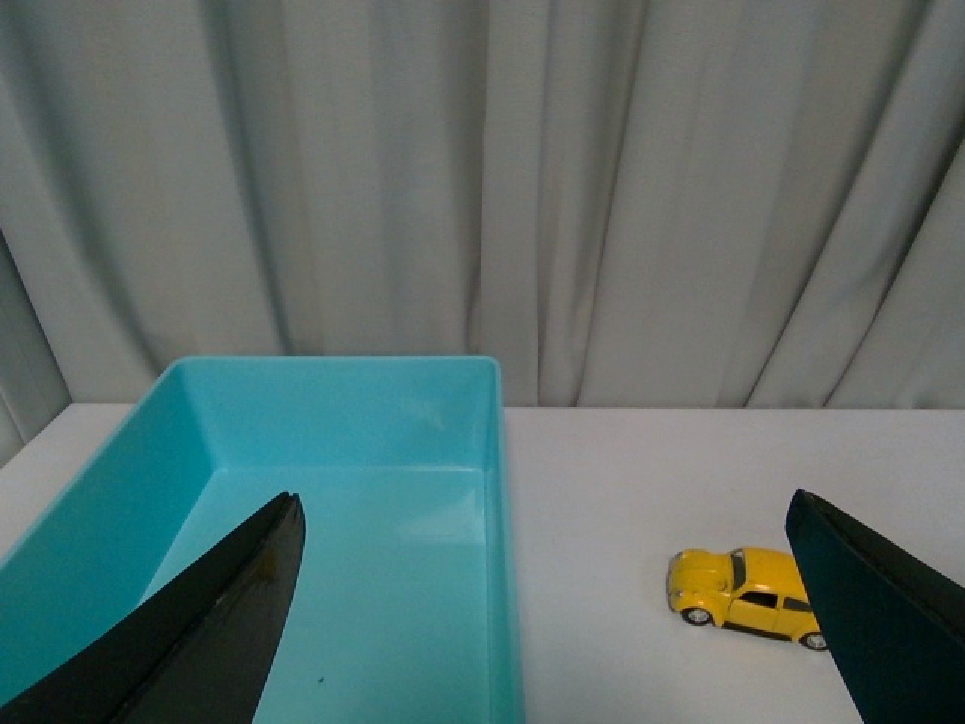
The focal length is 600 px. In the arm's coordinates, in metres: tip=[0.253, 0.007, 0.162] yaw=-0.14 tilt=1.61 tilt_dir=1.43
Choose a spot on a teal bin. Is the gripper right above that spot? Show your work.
Teal bin: at (349, 515)
Going straight down, the gripper lands: below the picture
Error right in the picture ≈ -0.100 m
Error up in the picture ≈ 0.265 m
Picture right, in the arm's axes = (cos(yaw), sin(yaw)) = (cos(-0.14), sin(-0.14)) = (0.990, -0.140)
Picture up, in the arm's axes = (-sin(yaw), cos(yaw)) = (0.140, 0.990)
Move = error right × picture right + error up × picture up = -0.100 × (0.990, -0.140) + 0.265 × (0.140, 0.990) = (-0.062, 0.276) m
Goal = tip + move = (0.253, 0.007) + (-0.062, 0.276) = (0.191, 0.283) m
Distance to move = √((-0.062)² + 0.276²) = 0.283 m
Lined up (within 0.02 m)? 0.283 ≥ 0.02, so no
